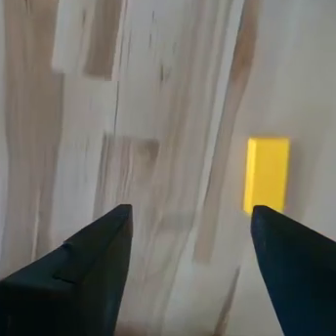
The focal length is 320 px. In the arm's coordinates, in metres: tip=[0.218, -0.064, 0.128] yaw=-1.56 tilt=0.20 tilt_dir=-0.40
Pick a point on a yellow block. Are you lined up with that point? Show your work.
Yellow block: pixel (267, 173)
Where the gripper would land: (168, 159)
Gap right in the picture ≈ 0.076 m
Gap up in the picture ≈ -0.011 m
Picture right, in the arm's axes = (cos(yaw), sin(yaw)) = (cos(-1.56), sin(-1.56)) = (0.011, -1.000)
Picture up, in the arm's axes = (-sin(yaw), cos(yaw)) = (1.000, 0.011)
Move = gap right × picture right + gap up × picture up = 0.076 × (0.011, -1.000) + (-0.011) × (1.000, 0.011) = (-0.010, -0.076) m
Target = tip + move = (0.218, -0.064) + (-0.010, -0.076) = (0.208, -0.140) m
Distance to move = √((-0.010)² + (-0.076)²) = 0.077 m
Lined up (within 0.02 m)? 0.077 ≥ 0.02, so no
